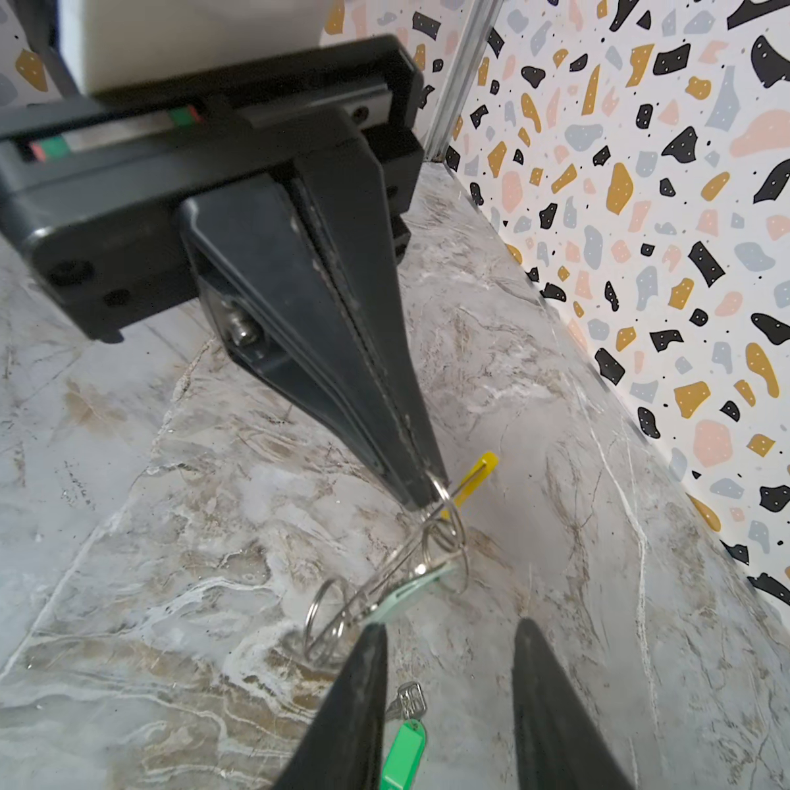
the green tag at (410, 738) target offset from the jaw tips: left: 3 cm, then down: 28 cm, then forward: 12 cm
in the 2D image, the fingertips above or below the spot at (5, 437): below
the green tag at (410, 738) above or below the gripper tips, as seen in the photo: below
